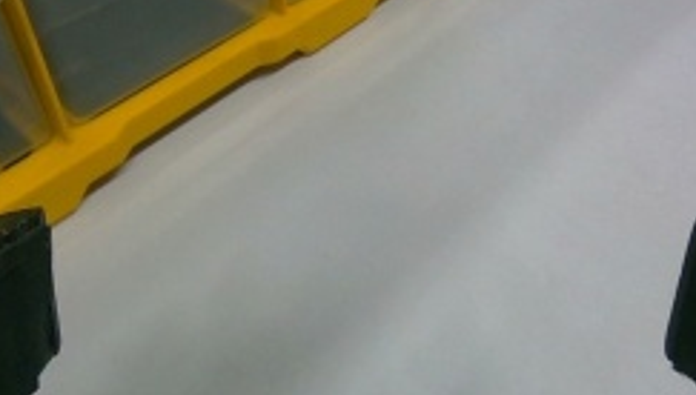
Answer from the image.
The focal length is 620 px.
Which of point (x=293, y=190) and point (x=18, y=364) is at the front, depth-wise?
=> point (x=18, y=364)
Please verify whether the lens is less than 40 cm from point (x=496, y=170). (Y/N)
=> Y
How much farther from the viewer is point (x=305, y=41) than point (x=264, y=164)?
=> around 4.3 cm
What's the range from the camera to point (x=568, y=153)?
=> around 28.6 cm
